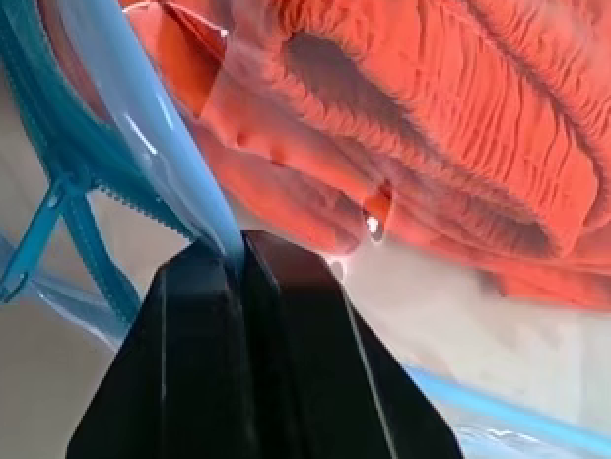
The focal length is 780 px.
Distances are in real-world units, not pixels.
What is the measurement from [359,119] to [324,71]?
0.52 inches

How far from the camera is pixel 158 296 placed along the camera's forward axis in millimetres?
76

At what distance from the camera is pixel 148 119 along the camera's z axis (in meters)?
0.09

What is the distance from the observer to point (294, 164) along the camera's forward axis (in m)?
0.14

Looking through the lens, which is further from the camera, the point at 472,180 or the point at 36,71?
the point at 472,180

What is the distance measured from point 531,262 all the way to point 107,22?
4.95 inches

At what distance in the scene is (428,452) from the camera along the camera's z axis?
0.07 metres

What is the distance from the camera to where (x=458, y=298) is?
18.4 cm

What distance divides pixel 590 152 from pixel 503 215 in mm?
25

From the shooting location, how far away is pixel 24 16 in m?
0.09

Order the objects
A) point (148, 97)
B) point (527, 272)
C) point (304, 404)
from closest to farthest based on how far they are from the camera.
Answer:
point (304, 404) → point (148, 97) → point (527, 272)

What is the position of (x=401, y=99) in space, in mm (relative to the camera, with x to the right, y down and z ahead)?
(17, -24, 144)

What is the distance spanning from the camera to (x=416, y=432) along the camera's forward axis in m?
0.07

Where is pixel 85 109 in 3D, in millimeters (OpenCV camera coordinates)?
(-27, -15, 92)

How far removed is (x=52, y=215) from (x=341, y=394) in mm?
60

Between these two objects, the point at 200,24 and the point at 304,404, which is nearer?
the point at 304,404

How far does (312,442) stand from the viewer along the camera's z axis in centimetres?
6.2

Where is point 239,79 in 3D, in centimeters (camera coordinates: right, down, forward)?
(-1.1, -2.6, 13.2)

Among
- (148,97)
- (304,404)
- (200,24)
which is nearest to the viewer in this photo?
(304,404)

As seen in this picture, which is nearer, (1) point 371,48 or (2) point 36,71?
(2) point 36,71

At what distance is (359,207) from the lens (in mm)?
160

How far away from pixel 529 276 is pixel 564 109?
4.1 cm

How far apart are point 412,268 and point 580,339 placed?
0.06 metres
